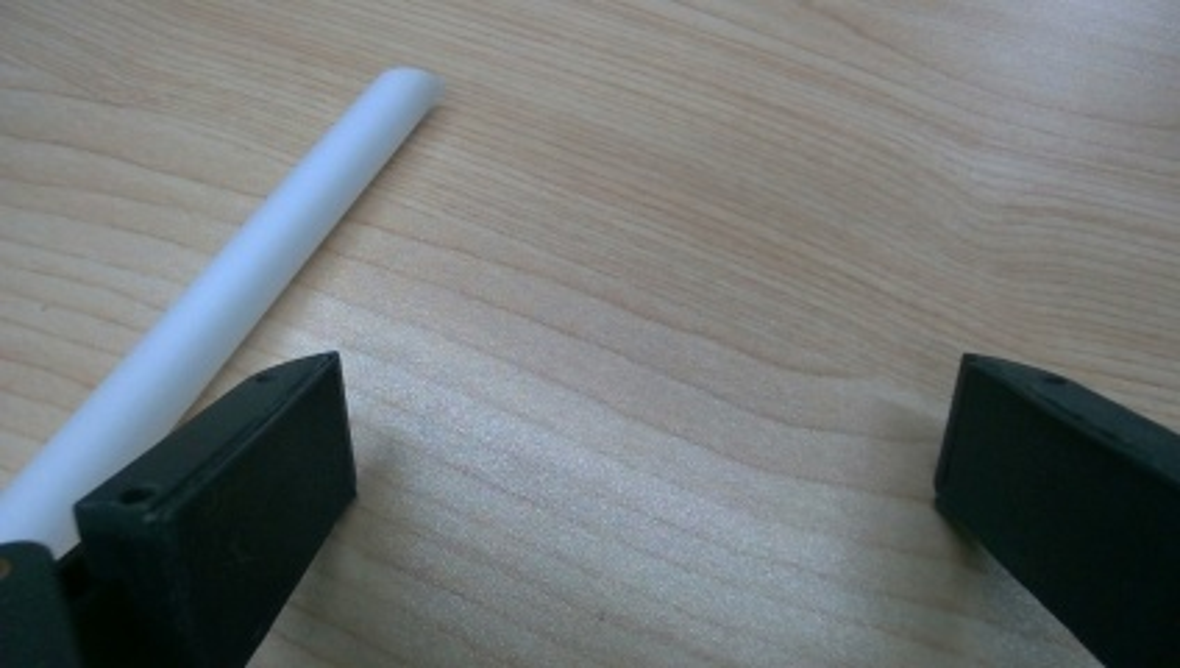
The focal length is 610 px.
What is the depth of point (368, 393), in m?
0.106
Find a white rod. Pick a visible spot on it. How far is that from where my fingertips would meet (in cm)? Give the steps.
Where the fingertips would meet: at (636, 368), depth ≈ 11.2 cm
White rod: at (148, 391), depth ≈ 9.1 cm
Forward = object depth − fingertip depth = 9.1 − 11.2 = -2.1 cm
Right of the fingertips ≈ -7.6 cm
Down from the fingertips ≈ 0.2 cm
Straight-line distance = √(forward² + right² + down²) = √((-2.1)² + (-7.6)² + 0.2²) = 7.9 cm
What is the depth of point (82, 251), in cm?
11.9
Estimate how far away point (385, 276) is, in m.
0.116
